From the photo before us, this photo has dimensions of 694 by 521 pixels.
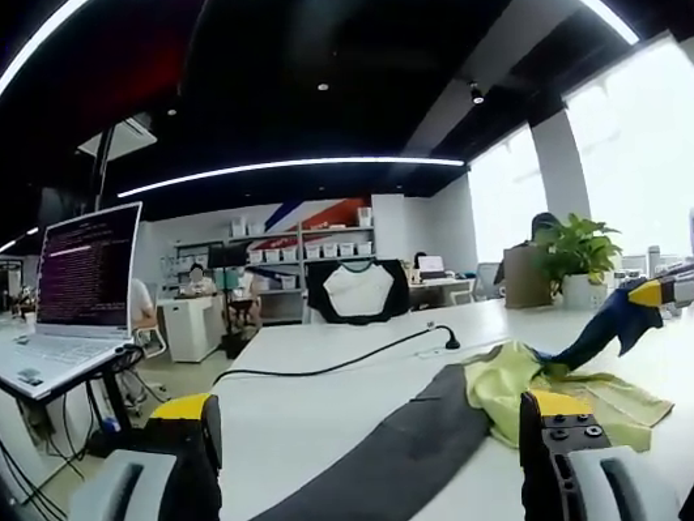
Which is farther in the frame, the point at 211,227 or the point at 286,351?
the point at 211,227

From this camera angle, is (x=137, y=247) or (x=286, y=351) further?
(x=137, y=247)

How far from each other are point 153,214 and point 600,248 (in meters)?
7.178

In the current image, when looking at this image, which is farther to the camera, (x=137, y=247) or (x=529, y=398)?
(x=137, y=247)

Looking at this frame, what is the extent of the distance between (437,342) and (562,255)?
61.3cm

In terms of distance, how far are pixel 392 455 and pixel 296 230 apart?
17.626 feet

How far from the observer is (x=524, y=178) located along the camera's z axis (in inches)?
115.78

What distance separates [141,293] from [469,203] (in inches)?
188.08

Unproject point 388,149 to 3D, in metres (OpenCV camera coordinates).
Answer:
(0.635, -1.778, 4.096)

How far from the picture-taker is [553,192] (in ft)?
7.838

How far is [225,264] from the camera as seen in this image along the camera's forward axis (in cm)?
362.5

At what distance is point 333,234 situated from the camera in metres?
5.426

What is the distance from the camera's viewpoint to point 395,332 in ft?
2.815

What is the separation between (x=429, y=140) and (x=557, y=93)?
203.8 cm

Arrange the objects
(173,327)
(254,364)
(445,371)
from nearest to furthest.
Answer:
(445,371), (254,364), (173,327)

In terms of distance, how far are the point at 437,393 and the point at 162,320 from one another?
11.572 ft

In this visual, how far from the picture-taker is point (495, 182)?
3.594 metres

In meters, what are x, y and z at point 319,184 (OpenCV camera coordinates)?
(-0.564, -1.516, 5.350)

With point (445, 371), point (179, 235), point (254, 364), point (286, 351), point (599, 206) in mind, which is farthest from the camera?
point (179, 235)

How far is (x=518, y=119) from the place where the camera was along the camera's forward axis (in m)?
2.679

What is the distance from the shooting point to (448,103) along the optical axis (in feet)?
8.674

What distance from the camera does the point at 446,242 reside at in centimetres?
532.9

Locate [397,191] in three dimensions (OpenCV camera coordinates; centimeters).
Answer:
(107.7, -150.0, 571.8)
